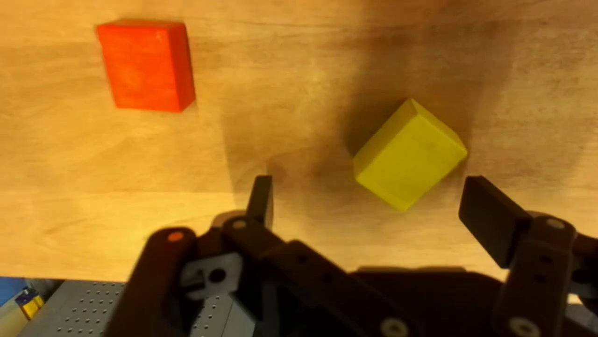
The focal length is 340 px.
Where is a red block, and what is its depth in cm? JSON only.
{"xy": [139, 68], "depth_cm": 13.5}
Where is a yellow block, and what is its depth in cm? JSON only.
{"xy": [410, 161], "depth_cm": 13.8}
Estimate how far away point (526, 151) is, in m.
0.16
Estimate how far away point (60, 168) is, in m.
0.19
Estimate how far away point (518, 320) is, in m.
0.07
